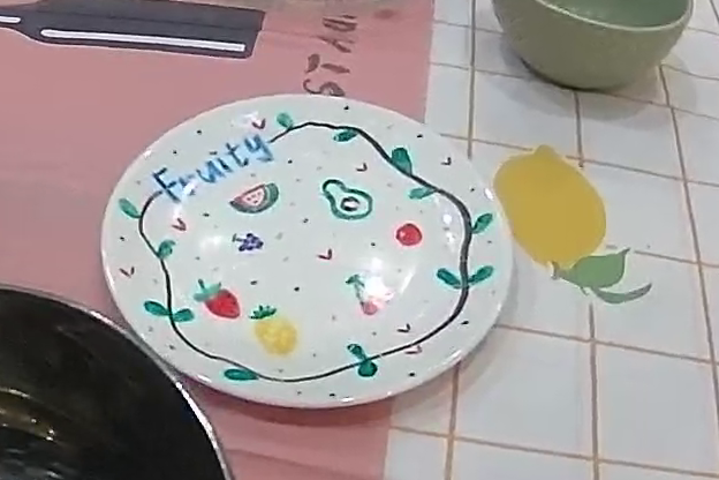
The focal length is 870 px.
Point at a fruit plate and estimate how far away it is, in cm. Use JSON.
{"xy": [297, 249], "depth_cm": 30.7}
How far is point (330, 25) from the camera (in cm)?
39.7
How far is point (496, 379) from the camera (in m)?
0.282
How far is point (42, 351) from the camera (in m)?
0.160
